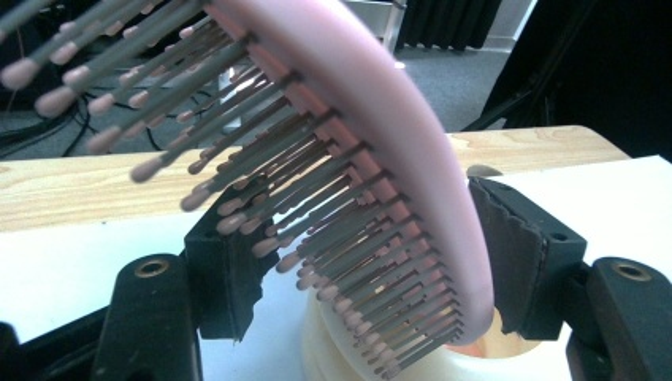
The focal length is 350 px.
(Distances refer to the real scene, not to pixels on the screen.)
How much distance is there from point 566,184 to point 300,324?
308 millimetres

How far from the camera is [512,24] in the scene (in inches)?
89.62

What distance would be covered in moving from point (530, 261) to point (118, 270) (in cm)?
22.2

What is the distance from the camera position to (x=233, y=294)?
7.5 centimetres

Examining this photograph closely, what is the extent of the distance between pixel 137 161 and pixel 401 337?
30.3cm

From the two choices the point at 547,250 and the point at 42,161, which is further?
the point at 42,161

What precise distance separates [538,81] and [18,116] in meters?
1.841

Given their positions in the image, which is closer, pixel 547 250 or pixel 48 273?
pixel 547 250

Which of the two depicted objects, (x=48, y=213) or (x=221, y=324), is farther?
(x=48, y=213)

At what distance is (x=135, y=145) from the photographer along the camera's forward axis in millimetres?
1180

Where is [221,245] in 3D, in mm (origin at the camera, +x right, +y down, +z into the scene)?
(-24, 11, 71)

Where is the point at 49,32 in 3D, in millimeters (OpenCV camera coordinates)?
(-976, -539, 1165)

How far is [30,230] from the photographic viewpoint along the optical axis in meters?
0.217

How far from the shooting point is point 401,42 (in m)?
2.051

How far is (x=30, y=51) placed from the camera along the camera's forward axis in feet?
3.260

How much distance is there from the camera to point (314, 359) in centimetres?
15.8

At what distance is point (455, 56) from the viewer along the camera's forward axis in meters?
2.161
